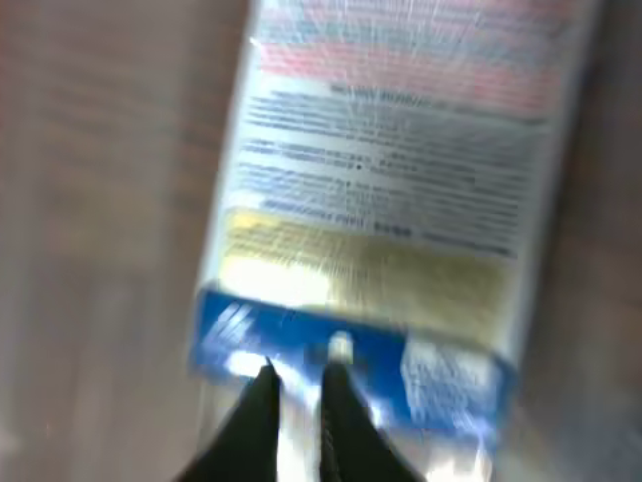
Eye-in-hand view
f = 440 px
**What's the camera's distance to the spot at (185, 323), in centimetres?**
I'd estimate 18 centimetres.

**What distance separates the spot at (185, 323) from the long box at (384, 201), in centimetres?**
It comes to 10 centimetres.

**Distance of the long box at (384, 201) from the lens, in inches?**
Looks like 6 inches.

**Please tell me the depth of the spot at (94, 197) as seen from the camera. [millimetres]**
187 millimetres or so.

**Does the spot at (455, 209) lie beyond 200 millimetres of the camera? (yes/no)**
no

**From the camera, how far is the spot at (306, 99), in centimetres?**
Looks like 14 centimetres.

